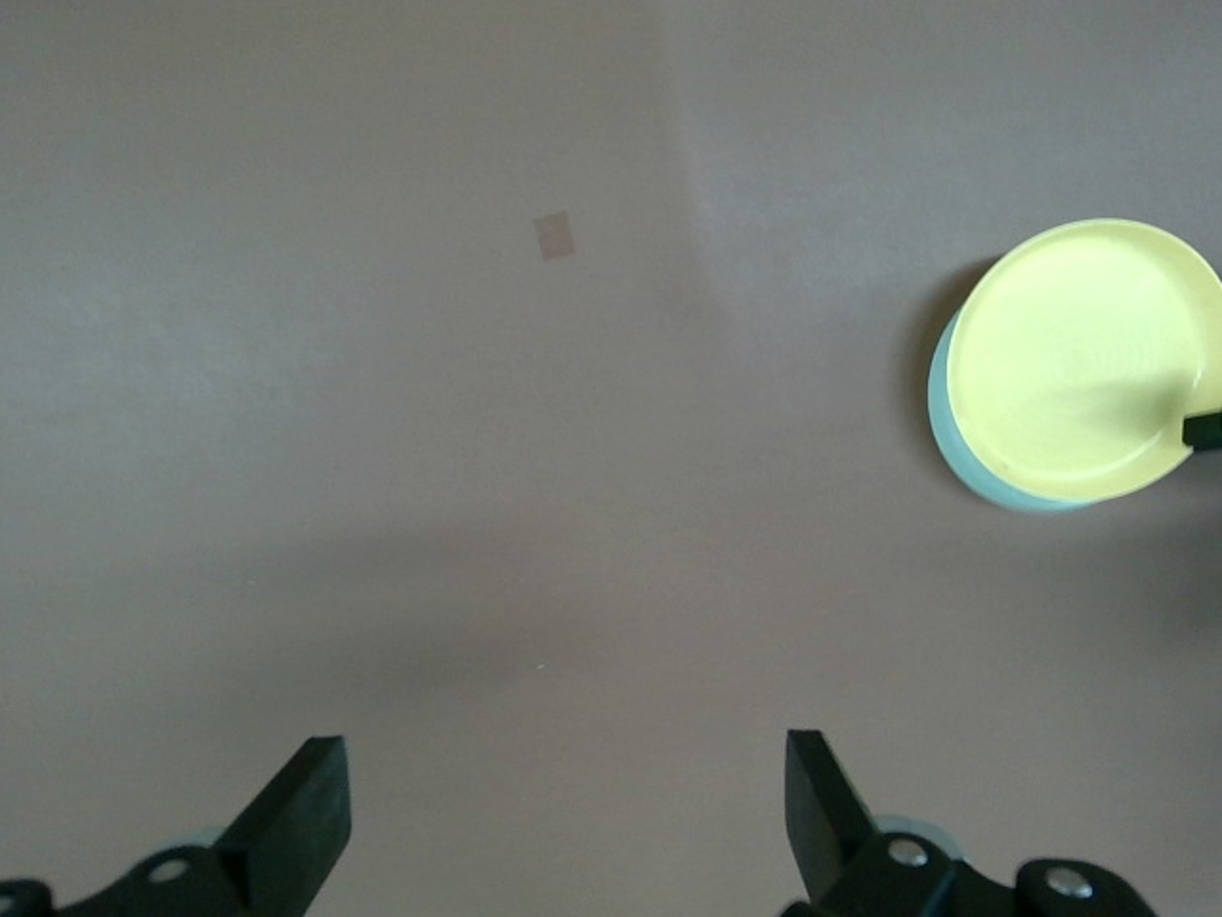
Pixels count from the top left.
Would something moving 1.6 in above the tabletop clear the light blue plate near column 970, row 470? Yes
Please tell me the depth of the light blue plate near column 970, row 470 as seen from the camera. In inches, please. 20.6
